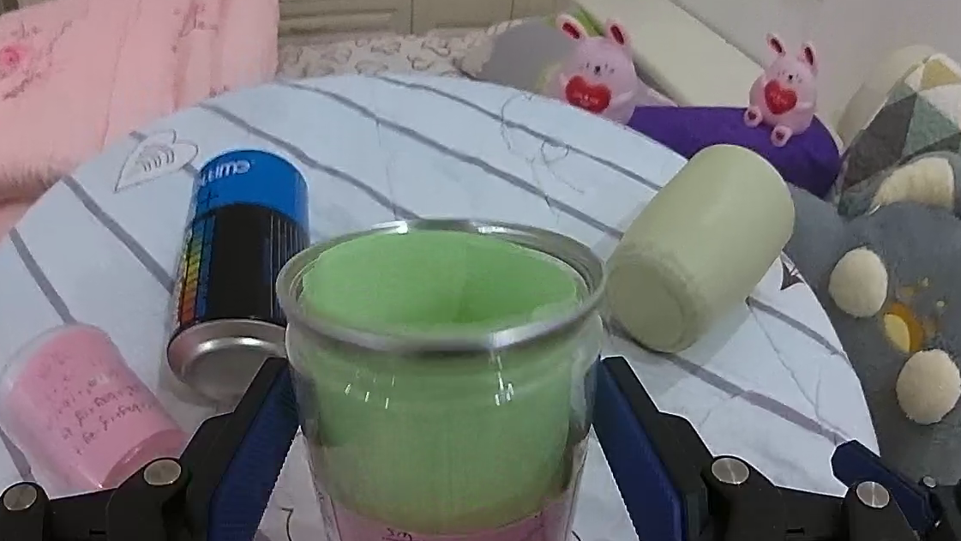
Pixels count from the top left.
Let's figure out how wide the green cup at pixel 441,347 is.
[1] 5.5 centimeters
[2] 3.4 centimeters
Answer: 1
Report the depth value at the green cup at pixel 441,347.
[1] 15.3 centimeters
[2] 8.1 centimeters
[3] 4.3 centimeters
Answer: 2
